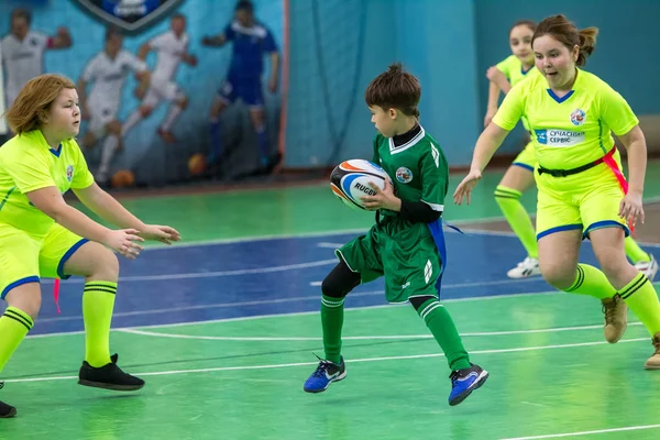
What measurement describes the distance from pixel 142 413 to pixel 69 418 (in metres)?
0.34

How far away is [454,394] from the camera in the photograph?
8.93m

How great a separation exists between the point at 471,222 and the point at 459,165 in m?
10.1

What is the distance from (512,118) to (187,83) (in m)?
19.4

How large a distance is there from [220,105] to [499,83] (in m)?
14.4

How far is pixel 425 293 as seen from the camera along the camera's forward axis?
30.2ft

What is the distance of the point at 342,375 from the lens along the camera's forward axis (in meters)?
9.95

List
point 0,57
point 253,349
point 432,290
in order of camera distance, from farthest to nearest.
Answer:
point 0,57
point 253,349
point 432,290

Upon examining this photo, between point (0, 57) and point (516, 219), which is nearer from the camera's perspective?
point (516, 219)

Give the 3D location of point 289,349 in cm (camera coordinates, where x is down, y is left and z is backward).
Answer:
(75, 23, -1158)

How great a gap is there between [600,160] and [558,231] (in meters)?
0.44

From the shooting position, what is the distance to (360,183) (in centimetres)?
932

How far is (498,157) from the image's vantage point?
3193cm

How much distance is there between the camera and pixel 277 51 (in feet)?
99.0

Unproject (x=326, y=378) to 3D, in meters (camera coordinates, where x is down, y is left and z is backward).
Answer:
(0.78, 0.02, -9.81)

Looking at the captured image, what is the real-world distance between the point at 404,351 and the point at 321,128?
791 inches

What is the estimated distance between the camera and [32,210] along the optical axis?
986cm

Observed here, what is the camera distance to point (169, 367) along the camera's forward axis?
1105cm

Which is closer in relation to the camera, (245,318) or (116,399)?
(116,399)

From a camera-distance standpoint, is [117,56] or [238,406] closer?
[238,406]

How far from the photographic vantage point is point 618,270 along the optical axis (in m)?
10.2

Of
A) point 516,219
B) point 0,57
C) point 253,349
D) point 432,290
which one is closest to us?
point 432,290

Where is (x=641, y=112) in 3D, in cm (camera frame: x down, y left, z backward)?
(-179, -522, -3346)
